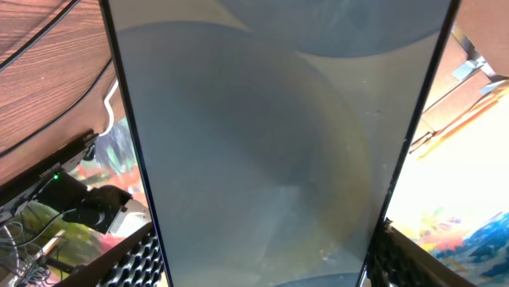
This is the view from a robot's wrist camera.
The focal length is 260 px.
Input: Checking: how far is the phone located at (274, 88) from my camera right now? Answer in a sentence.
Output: It's roughly 2.6 inches from the lens.
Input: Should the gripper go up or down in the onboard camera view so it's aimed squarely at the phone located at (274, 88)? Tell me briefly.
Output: Needs to go up.
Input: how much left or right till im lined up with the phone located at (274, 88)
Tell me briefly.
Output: 0.2 inches right.
